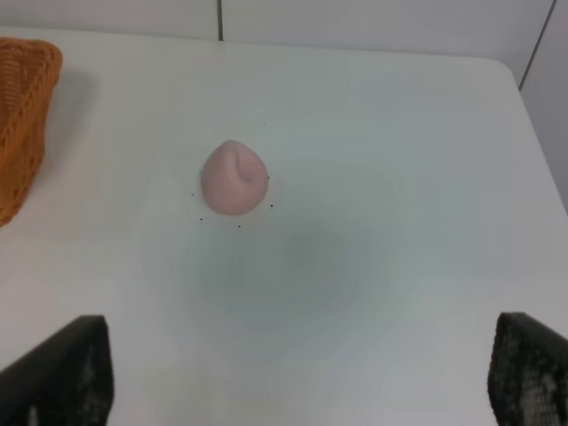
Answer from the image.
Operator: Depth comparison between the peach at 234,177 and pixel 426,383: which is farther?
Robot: That would be the peach at 234,177.
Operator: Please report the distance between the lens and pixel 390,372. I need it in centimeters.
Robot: Roughly 39.4 cm.
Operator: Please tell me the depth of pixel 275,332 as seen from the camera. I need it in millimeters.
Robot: 412 mm.
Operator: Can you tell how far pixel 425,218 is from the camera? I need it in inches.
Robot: It's 19.4 in away.
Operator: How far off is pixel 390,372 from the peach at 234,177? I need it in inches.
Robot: roughly 8.3 in
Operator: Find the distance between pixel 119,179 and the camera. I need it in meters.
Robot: 0.515 m from the camera.
